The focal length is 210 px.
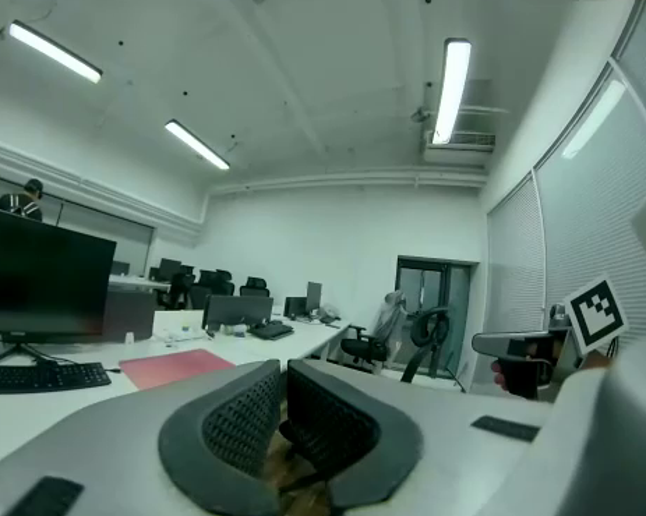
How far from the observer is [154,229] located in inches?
129.21

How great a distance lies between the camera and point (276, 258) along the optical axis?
139.37 inches

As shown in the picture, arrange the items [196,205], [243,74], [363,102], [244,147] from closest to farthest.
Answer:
[243,74], [363,102], [244,147], [196,205]

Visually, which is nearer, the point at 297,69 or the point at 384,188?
the point at 297,69

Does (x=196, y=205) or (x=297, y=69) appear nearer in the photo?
(x=297, y=69)

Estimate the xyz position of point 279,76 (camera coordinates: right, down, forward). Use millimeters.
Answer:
(-387, -2015, 1857)

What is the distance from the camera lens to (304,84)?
2114mm

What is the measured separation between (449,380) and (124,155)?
6.37m

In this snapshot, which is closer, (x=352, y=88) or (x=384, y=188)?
(x=352, y=88)

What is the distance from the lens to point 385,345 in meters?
2.38

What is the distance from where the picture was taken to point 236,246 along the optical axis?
3797 millimetres

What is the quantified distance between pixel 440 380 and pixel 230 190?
4.83 meters

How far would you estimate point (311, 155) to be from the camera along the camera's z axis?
11.651 feet

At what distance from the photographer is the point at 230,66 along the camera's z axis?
174.4 centimetres

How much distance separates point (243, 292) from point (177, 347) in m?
2.15

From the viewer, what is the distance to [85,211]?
2.02 meters

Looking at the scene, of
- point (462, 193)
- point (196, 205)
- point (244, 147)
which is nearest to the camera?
point (462, 193)

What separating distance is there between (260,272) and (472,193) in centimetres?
364.6

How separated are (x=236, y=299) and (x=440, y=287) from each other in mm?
2961

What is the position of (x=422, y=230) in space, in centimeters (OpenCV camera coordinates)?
(145.9, -39.1, 304.4)

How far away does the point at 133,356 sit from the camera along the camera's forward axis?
59.5 cm

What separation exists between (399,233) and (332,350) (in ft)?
6.40

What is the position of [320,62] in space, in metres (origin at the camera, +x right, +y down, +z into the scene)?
(0.068, -2.129, 1.820)
